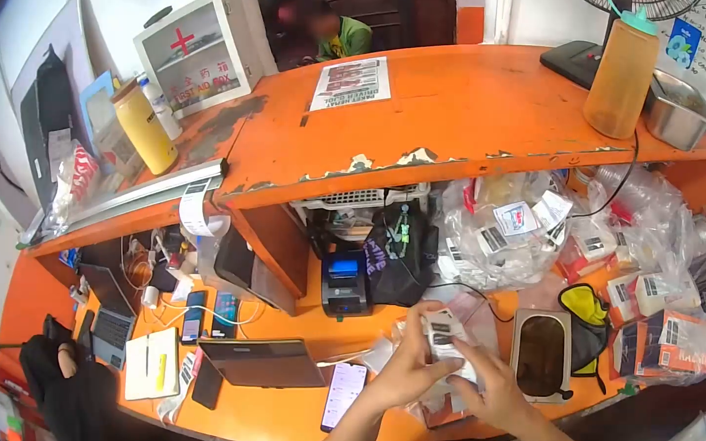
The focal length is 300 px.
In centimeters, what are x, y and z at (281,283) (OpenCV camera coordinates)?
(-17.2, 14.7, 69.7)

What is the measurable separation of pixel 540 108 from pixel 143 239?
1386 mm

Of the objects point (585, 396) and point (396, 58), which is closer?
point (585, 396)

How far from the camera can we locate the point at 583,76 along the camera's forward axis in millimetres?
421

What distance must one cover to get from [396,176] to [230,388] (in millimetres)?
636

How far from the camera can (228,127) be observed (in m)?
0.572

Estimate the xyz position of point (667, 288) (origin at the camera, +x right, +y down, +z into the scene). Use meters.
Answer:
(0.671, 0.150, 0.375)

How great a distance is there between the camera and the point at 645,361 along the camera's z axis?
0.313 metres

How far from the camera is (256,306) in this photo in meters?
0.757

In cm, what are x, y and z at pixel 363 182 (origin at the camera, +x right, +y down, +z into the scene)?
(1.4, -5.1, 40.4)

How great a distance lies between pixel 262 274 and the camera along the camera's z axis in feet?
2.033

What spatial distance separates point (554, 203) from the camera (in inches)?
17.90

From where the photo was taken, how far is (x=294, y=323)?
28.84 inches

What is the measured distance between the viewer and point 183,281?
902 mm

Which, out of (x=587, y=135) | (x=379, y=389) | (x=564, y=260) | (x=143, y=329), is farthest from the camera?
(x=143, y=329)

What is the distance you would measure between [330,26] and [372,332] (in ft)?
7.122

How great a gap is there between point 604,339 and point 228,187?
792 mm

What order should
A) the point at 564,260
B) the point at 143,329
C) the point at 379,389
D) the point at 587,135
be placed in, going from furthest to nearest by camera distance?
the point at 143,329
the point at 564,260
the point at 587,135
the point at 379,389

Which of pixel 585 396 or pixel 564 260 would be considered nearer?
pixel 585 396

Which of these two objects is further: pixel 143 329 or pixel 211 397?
pixel 143 329

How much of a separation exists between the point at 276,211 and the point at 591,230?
2.494 feet

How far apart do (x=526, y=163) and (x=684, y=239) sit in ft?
1.415

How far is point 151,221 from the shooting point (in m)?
0.487
